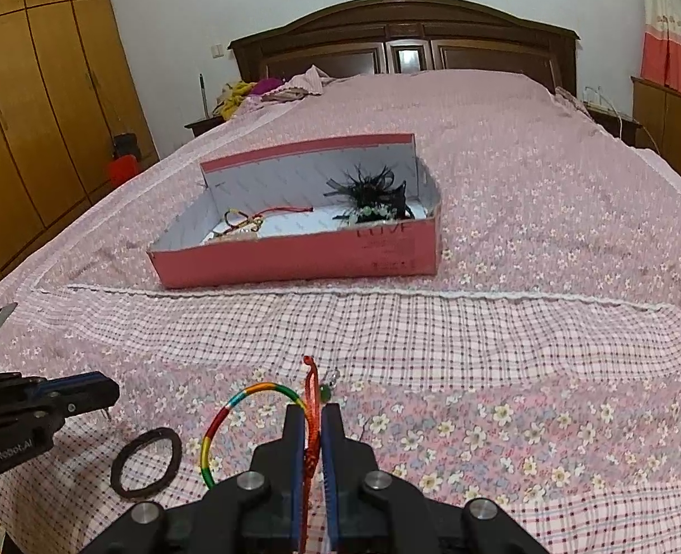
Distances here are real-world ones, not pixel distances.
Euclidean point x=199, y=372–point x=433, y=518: 0.20 meters
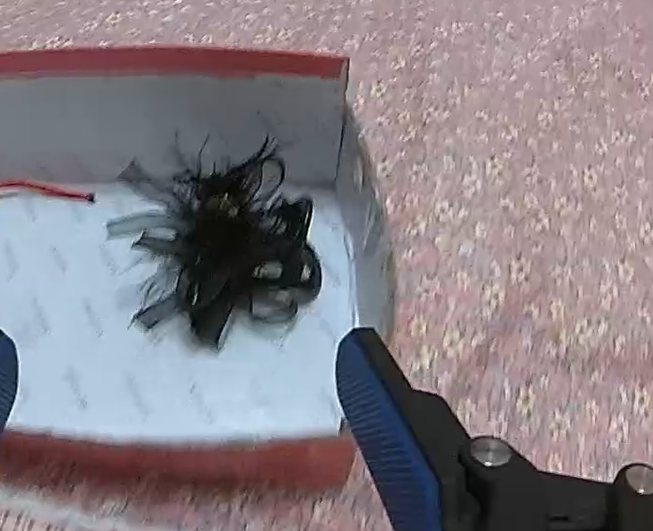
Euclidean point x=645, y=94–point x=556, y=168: 0.13 meters
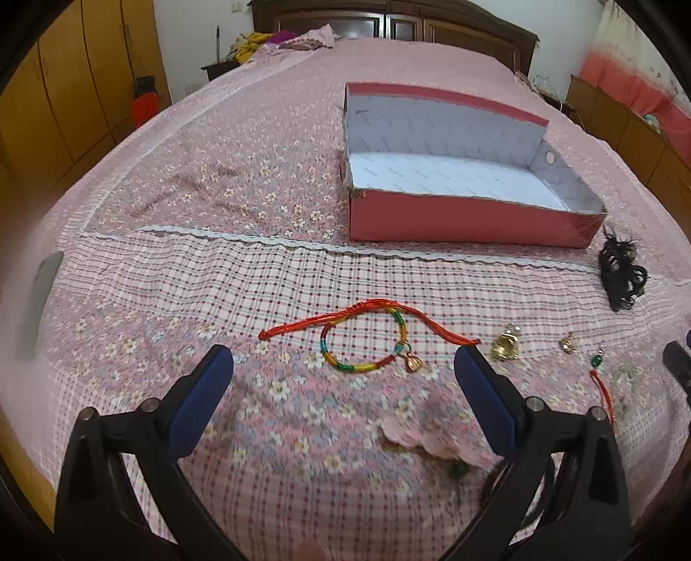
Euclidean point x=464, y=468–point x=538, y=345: 0.10 meters
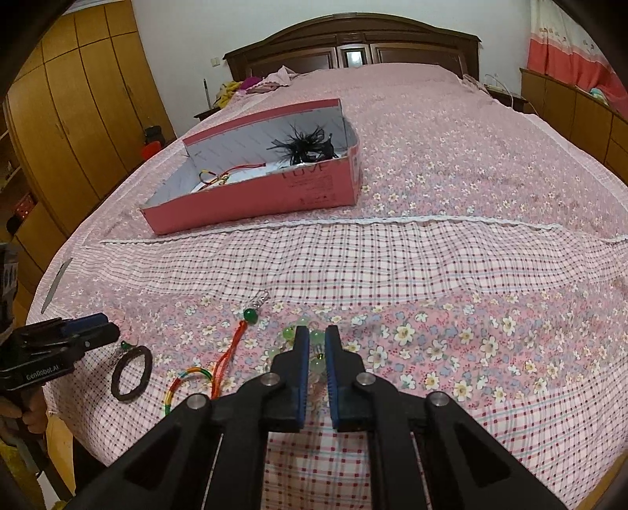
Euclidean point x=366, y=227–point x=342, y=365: 0.15 meters
